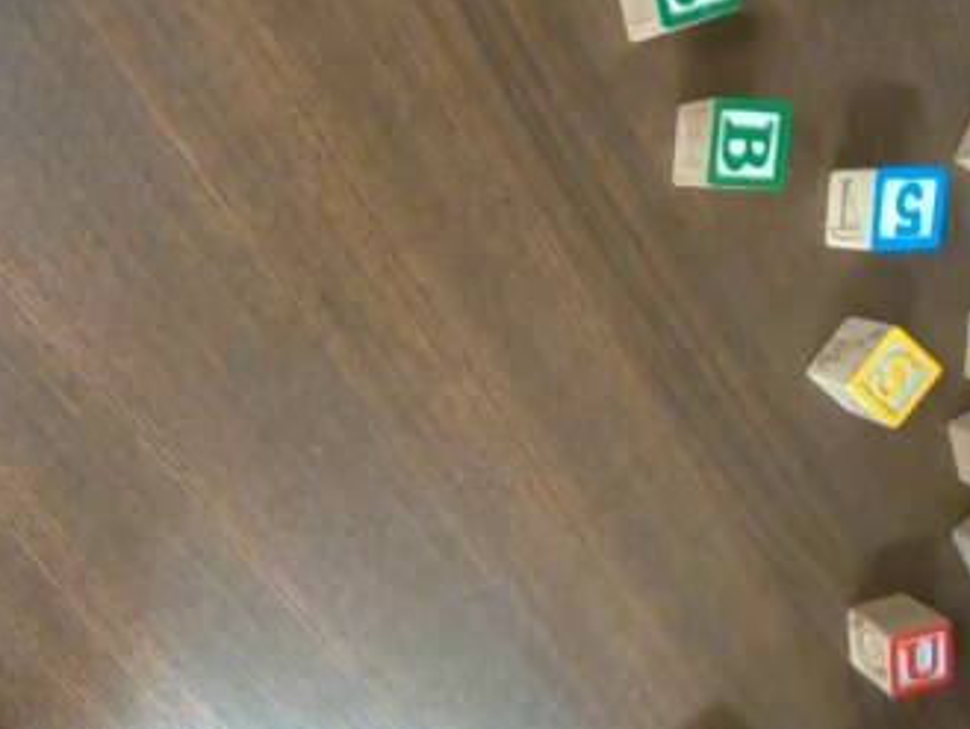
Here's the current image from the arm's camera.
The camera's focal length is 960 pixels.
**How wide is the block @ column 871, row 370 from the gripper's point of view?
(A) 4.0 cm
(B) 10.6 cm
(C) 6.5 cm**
A

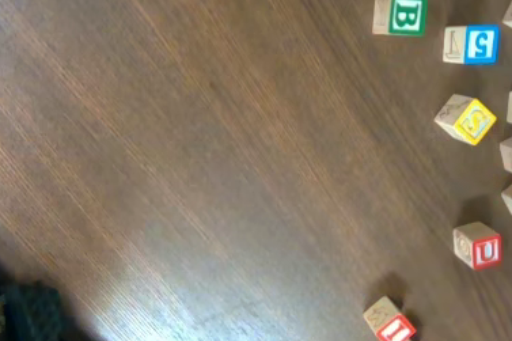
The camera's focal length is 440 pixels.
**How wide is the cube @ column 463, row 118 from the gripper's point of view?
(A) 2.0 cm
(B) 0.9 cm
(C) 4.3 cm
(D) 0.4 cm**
C

